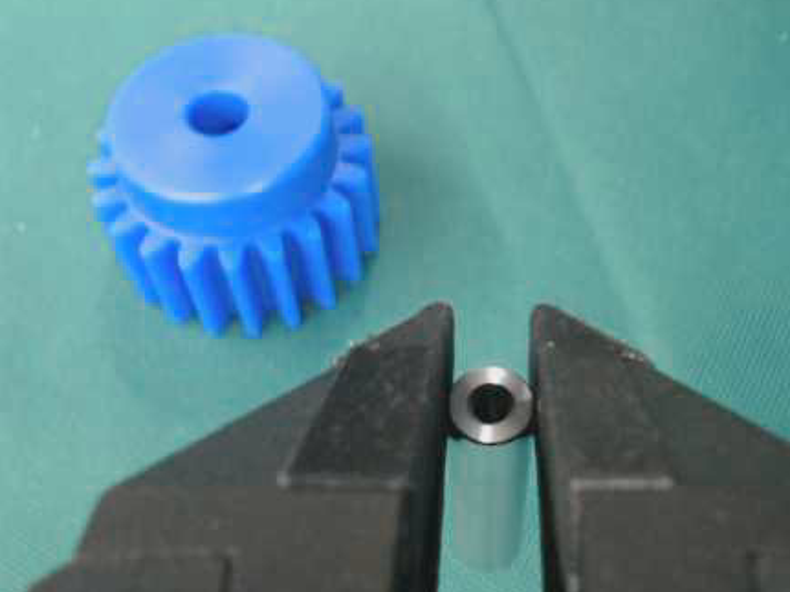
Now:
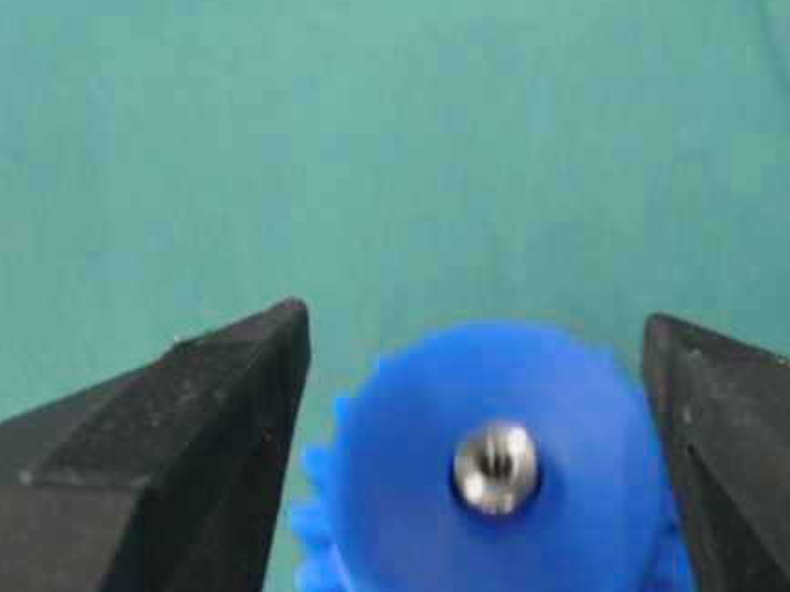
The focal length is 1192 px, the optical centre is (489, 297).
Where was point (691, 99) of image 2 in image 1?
out of view
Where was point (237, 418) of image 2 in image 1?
on the gripper
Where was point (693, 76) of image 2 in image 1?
out of view
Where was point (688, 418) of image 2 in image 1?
on the gripper
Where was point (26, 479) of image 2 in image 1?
on the gripper
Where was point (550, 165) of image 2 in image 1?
out of view
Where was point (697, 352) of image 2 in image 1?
on the gripper
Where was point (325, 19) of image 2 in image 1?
out of view
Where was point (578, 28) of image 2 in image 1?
out of view
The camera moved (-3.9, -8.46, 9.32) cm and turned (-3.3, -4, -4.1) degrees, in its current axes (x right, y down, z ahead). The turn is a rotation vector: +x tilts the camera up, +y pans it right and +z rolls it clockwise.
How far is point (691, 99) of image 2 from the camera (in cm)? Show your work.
Match in image 1: out of view, so can't triangulate
Estimated depth ~ 25.7 cm
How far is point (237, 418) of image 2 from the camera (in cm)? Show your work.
Match in image 1: it moves with the camera, so can't triangulate
Estimated depth ~ 12.3 cm
